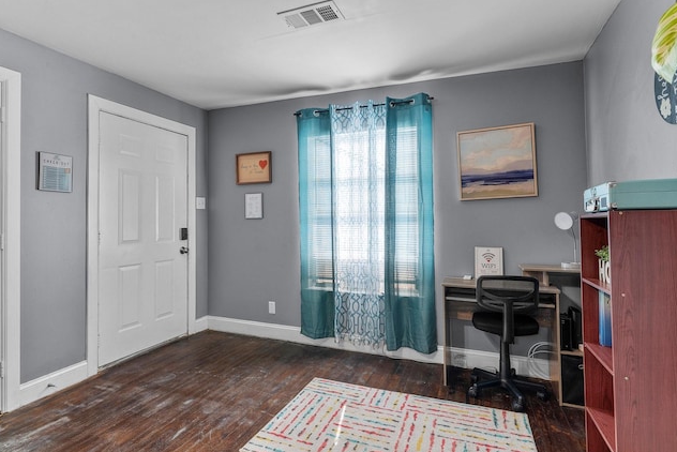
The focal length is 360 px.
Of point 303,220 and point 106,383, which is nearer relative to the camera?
point 106,383

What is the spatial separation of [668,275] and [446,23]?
1.87 metres

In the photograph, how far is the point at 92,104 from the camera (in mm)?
2851

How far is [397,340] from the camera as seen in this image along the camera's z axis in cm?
321

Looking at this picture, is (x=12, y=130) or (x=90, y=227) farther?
(x=90, y=227)

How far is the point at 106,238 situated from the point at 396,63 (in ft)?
9.18

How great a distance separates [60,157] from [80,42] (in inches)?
32.8

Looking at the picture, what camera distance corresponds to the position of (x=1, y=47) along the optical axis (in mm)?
2309

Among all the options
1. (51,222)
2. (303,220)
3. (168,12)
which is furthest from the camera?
(303,220)

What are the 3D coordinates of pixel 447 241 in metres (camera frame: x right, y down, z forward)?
(0.95, 0.14, 3.14)

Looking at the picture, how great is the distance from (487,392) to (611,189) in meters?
1.88

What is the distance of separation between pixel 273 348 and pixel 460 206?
87.5 inches

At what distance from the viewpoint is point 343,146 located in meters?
3.38

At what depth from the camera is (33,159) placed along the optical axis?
2.47m

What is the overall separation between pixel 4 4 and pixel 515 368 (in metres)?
4.26

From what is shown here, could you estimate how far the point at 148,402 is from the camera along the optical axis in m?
2.46

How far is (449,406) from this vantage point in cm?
239

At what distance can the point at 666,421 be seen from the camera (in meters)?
1.23

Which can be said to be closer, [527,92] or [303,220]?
[527,92]

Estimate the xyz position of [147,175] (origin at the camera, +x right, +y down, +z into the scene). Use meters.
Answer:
(-1.80, -0.48, 3.36)

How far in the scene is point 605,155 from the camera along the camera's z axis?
2371 millimetres

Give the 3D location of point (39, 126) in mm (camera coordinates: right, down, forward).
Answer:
(-2099, -695, 2503)

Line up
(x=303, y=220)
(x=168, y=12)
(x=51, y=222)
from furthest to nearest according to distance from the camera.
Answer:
(x=303, y=220), (x=51, y=222), (x=168, y=12)
